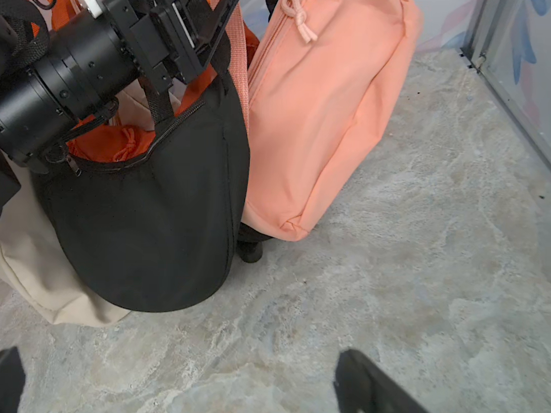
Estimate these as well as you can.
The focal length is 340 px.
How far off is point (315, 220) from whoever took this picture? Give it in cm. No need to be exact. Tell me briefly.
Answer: Looking through the camera, point (315, 220) is about 39 cm away.
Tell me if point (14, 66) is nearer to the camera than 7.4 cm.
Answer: No.
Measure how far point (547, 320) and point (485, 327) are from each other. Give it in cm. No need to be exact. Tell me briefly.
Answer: The 3D distance between point (547, 320) and point (485, 327) comes to 5 cm.
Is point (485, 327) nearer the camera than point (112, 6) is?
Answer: No.
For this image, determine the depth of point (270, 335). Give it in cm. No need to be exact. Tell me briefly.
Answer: The distance between the lens and point (270, 335) is 38 cm.
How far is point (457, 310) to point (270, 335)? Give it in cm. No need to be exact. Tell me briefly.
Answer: A string stretched from point (457, 310) to point (270, 335) would measure 18 cm.
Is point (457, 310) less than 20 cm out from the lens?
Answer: No.
